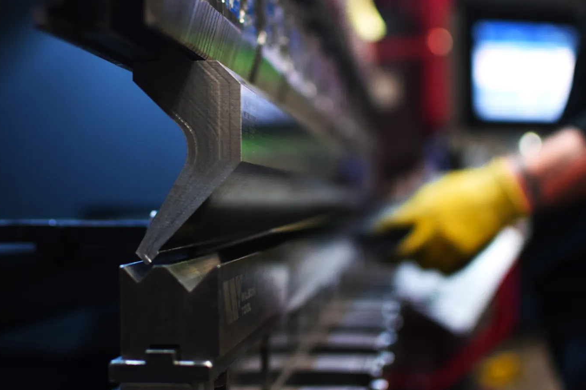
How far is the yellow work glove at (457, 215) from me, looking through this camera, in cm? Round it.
About 124 cm.

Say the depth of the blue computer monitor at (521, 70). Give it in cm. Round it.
About 306 cm.

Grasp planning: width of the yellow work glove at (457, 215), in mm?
About 100 mm.

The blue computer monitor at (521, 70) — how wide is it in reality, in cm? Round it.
About 38 cm.

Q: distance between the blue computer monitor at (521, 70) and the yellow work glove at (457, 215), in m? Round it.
About 1.93 m.

